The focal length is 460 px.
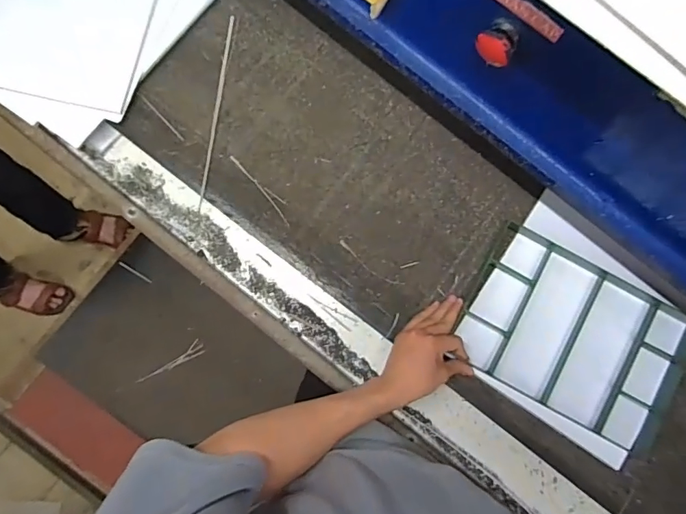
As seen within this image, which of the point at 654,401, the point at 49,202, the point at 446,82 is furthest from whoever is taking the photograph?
the point at 49,202

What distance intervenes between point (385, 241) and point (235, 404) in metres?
1.048

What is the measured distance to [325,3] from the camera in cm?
57.1

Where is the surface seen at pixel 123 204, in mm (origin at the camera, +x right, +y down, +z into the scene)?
(-312, -75, 668)

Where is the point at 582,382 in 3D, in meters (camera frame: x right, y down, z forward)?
(0.328, 0.172, 0.614)

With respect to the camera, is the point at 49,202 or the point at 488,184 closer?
the point at 488,184

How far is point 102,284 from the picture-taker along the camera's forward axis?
1497 mm

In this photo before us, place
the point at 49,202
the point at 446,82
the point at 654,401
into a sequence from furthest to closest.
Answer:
1. the point at 49,202
2. the point at 654,401
3. the point at 446,82

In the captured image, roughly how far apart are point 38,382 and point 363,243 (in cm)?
135.3

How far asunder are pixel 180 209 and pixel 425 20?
421mm

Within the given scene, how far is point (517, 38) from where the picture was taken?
426mm

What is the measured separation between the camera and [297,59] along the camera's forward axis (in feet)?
2.263

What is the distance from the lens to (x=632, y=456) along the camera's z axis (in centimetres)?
61.4

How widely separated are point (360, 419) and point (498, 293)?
0.274m

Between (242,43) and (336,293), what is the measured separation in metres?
0.397

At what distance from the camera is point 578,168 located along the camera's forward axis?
52.9 cm

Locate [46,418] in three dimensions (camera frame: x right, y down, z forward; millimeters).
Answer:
(-936, 511, 1493)

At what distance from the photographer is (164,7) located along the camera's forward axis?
676 mm

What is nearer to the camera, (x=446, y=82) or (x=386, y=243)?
(x=446, y=82)

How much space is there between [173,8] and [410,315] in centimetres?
55.7

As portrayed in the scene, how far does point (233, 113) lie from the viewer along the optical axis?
0.682 meters

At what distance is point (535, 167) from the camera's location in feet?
1.807
